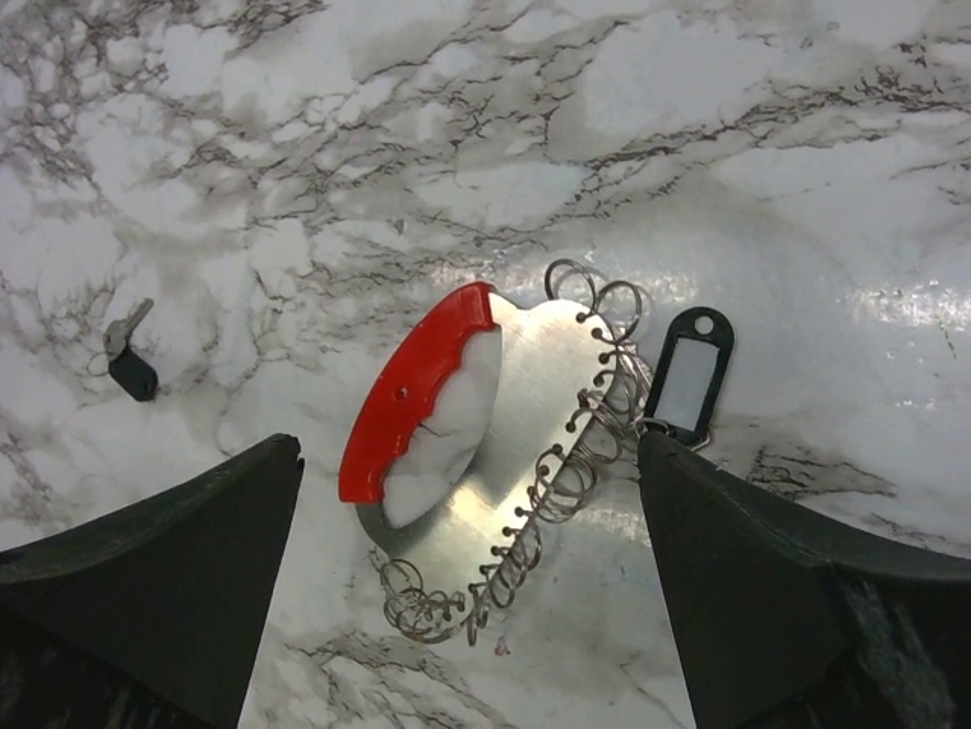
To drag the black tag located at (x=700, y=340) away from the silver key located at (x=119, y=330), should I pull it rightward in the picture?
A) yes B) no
A) yes
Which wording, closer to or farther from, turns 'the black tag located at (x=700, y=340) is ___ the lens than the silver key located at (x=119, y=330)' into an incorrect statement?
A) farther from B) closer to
A) farther from
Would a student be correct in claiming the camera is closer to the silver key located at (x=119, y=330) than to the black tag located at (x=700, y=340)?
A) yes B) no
B) no
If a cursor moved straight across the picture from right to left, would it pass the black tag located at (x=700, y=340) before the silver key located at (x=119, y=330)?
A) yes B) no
A) yes
